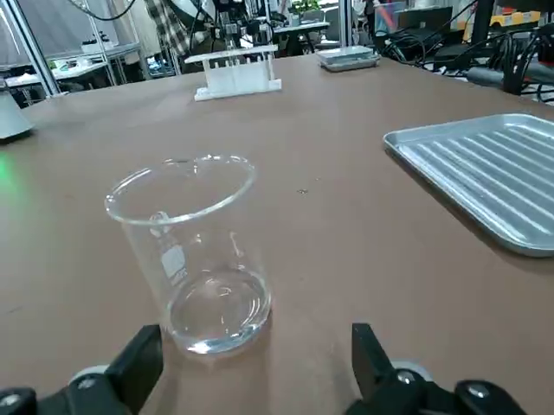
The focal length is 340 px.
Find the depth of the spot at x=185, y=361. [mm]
Its depth is about 195 mm.
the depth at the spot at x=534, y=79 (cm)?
59 cm from the camera.
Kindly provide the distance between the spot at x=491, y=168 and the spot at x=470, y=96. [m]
0.30 m or so.
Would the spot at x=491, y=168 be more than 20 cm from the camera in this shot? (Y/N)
Y
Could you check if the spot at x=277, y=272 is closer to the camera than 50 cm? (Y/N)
Y
